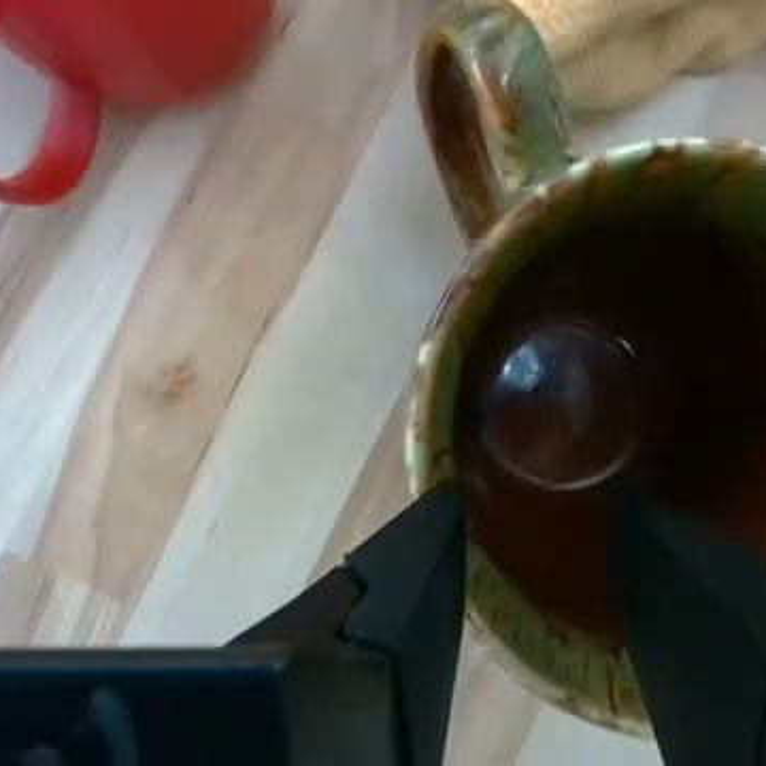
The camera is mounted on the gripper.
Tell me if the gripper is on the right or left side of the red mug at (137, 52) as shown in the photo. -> right
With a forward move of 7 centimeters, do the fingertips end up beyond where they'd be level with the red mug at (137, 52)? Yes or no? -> no
